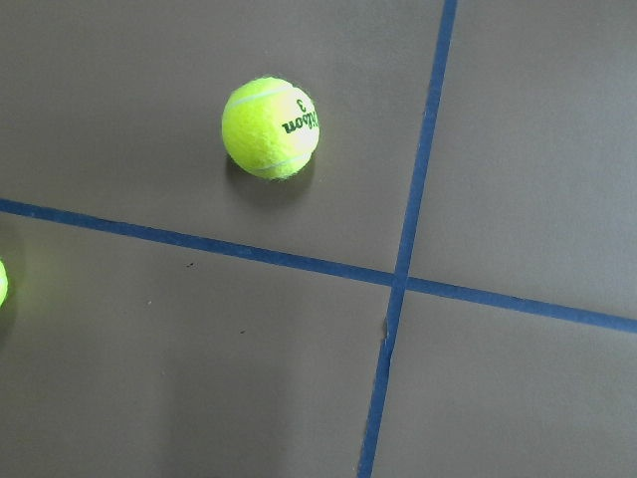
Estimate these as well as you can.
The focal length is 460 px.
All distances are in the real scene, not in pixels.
Question: What is the direct line distance between pixel x=90, y=451 and pixel x=351, y=255? Roughly is fine. Write numbers in words.
Answer: Twenty-five centimetres.

Question: what depth is pixel x=181, y=412 at
Roughly is fine. Write numbers in words.
Answer: Thirty-five centimetres.

Question: Is the separation between pixel x=151, y=442 and the camera under 76 centimetres?
Answer: Yes.

